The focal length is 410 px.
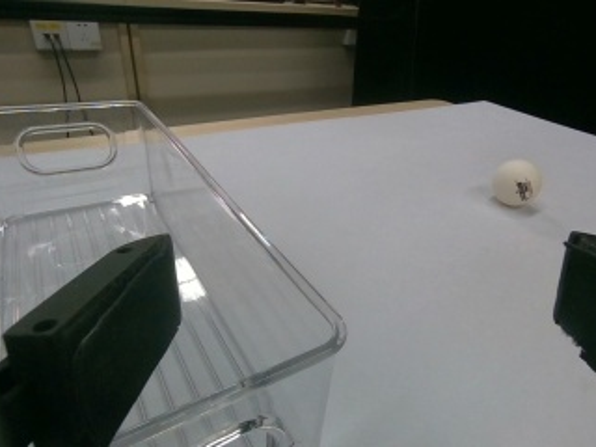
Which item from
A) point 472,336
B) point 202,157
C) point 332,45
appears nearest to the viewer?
point 472,336

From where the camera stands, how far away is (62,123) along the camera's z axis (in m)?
0.276

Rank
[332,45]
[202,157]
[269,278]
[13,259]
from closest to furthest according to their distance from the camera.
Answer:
[269,278], [13,259], [202,157], [332,45]

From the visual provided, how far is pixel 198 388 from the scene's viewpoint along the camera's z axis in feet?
0.589

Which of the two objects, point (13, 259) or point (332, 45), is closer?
point (13, 259)

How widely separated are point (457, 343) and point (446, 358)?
0.014 metres

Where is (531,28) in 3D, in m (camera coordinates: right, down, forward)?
(0.602, -0.502, 0.995)

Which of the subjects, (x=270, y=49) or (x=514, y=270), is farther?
(x=270, y=49)

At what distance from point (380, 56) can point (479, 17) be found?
38.7 centimetres

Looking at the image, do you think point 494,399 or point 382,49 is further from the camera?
point 382,49

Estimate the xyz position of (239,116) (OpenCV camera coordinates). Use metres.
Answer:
(-0.235, -0.434, 1.661)

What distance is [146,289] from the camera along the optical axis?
7.9cm

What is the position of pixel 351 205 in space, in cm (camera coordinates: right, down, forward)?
(4.4, -1.4, 32.7)

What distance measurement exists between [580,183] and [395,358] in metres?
0.330

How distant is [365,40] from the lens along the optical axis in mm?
1471

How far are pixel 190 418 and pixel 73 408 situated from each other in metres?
0.039

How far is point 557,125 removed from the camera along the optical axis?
567mm

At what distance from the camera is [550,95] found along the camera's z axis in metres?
0.967

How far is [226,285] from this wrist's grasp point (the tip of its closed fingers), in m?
0.105

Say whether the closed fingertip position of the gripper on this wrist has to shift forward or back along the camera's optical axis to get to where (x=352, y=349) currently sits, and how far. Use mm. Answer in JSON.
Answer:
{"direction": "forward", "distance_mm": 88}

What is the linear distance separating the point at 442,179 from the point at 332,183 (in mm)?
111

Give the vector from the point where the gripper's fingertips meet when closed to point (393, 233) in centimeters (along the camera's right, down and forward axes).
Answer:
(5.4, 0.0, 18.3)

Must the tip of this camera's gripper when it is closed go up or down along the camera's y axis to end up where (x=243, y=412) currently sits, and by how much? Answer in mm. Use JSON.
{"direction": "down", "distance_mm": 41}

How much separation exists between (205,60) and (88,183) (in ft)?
4.386

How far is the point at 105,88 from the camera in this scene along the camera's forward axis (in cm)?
138.5

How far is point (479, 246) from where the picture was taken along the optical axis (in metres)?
0.285

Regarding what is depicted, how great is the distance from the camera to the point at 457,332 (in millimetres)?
213
